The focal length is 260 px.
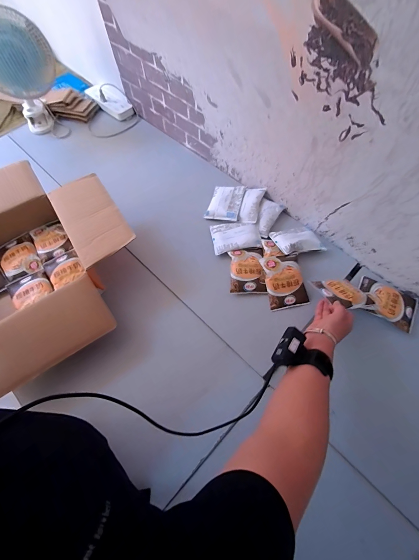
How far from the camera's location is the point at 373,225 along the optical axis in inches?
22.74

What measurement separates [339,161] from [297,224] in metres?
0.22

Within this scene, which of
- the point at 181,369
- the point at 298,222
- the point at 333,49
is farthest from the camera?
the point at 298,222

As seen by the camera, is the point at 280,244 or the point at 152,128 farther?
the point at 152,128

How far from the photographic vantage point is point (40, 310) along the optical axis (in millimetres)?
530

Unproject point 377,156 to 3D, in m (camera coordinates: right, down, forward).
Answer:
(0.310, -0.229, 0.477)

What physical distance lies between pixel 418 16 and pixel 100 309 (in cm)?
68.3

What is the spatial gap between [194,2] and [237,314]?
27.19 inches

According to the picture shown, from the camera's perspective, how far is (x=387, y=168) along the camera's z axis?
1.573 ft

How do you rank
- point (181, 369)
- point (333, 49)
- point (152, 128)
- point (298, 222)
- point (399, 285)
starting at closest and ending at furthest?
point (333, 49)
point (181, 369)
point (399, 285)
point (298, 222)
point (152, 128)

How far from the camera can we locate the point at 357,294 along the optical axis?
0.57 metres

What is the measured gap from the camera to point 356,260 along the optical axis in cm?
68.0

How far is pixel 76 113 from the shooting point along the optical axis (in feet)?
3.16

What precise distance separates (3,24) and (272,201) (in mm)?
922

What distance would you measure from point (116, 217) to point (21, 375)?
384 millimetres

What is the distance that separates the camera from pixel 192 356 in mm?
581

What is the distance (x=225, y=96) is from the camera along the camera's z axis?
62.9 centimetres

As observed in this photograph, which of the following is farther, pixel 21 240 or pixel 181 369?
pixel 21 240

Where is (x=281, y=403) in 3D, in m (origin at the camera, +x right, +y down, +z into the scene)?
(0.105, 0.180, 0.375)

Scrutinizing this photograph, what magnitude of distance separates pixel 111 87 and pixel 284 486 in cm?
125.7

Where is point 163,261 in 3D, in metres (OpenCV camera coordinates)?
(-0.120, -0.049, 0.684)

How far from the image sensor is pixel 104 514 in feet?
0.60

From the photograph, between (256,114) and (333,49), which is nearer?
(333,49)
